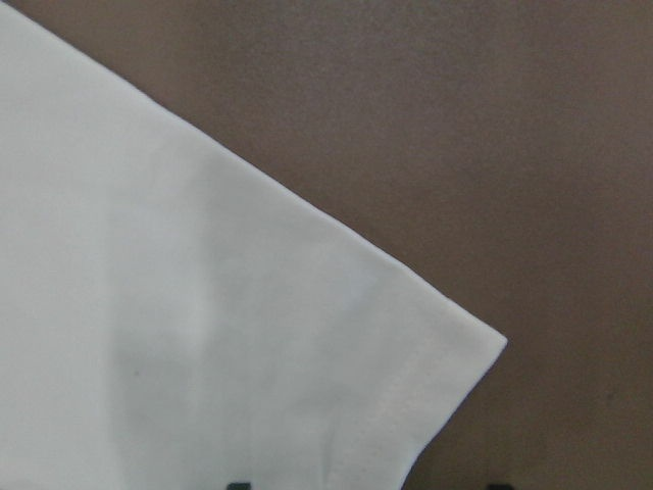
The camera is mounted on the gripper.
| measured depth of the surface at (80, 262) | 14.7 centimetres |
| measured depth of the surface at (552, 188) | 14.6 centimetres |
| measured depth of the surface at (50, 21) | 14.8 centimetres |
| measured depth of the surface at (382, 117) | 14.7 centimetres |
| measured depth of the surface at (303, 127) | 14.7 centimetres |
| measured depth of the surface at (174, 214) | 14.7 centimetres |
